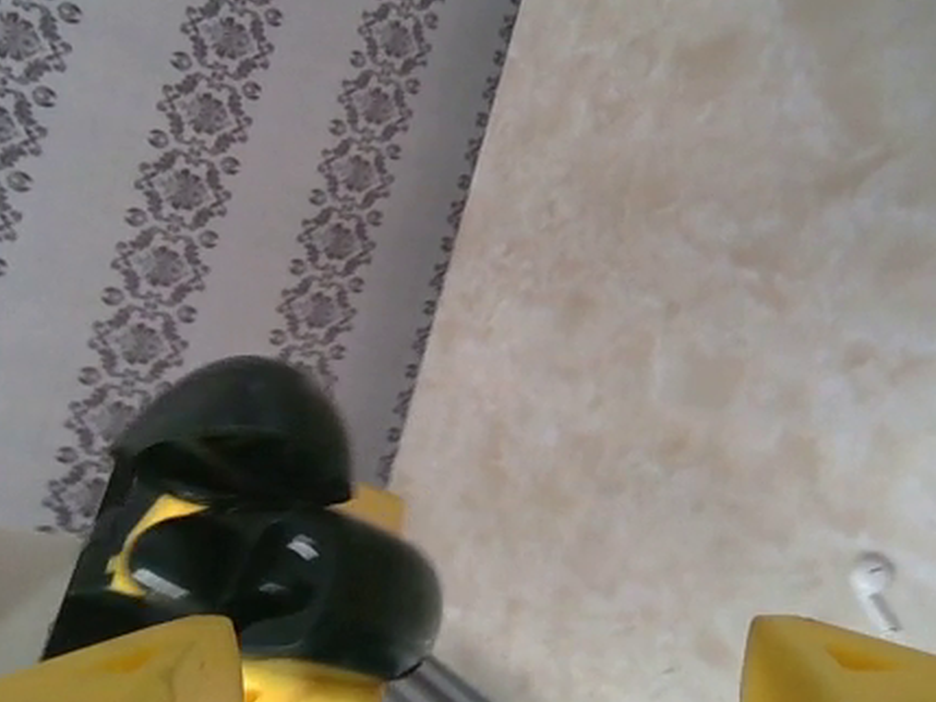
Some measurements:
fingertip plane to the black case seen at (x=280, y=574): 2 centimeters
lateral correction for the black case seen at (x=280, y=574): 3 centimeters left
